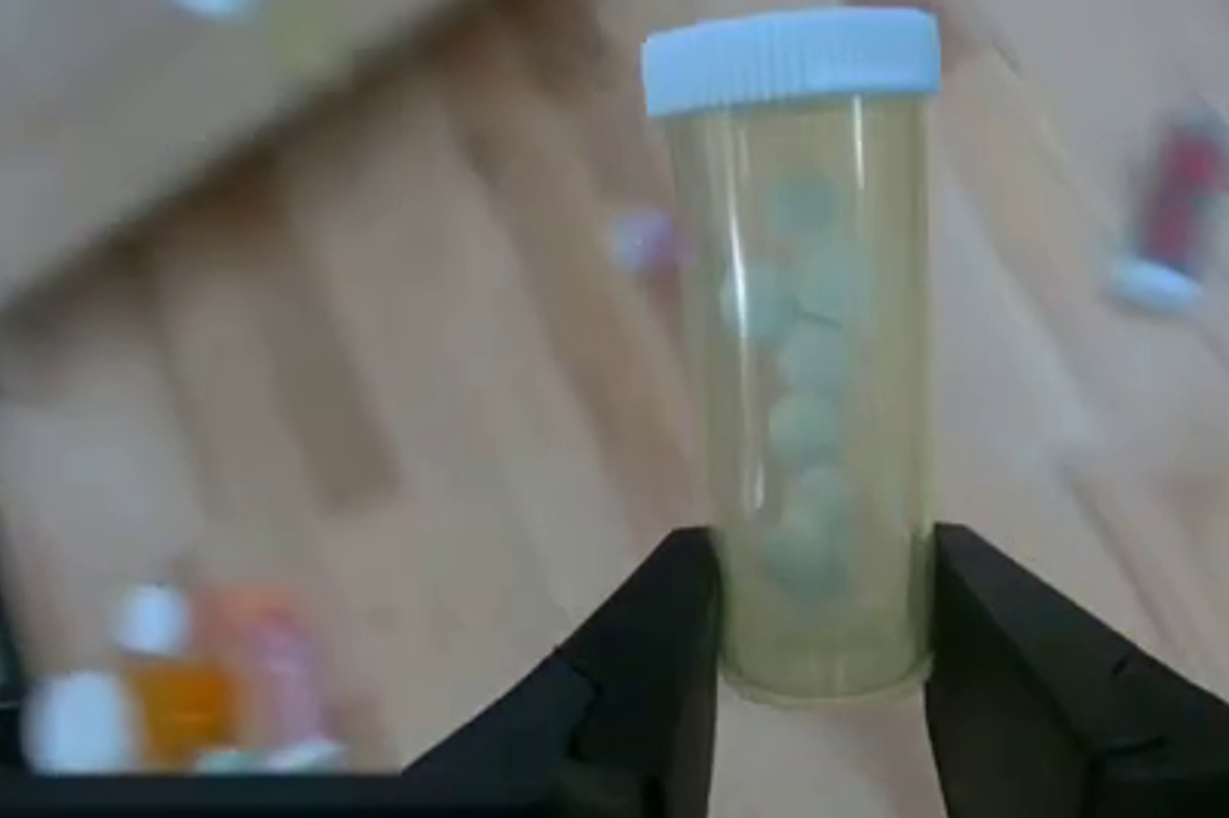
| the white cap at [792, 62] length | 1 in. |
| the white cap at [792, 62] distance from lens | 3 in. |
